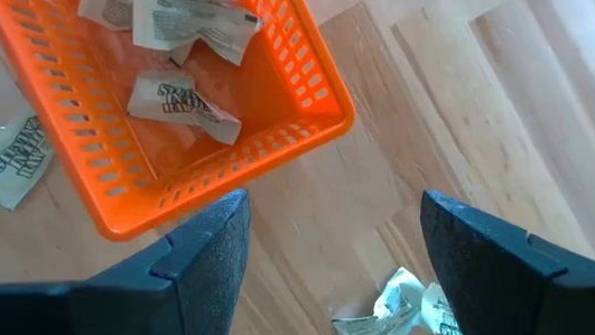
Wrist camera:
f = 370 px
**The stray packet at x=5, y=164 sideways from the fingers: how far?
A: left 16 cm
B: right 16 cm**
A

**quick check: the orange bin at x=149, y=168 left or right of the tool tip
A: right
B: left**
B

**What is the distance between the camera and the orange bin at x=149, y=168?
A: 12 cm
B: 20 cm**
B

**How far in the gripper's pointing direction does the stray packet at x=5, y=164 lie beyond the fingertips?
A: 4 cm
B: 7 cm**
B

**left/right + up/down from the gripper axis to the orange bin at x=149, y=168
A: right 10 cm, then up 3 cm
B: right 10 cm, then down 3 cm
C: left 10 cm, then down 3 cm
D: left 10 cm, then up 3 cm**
C

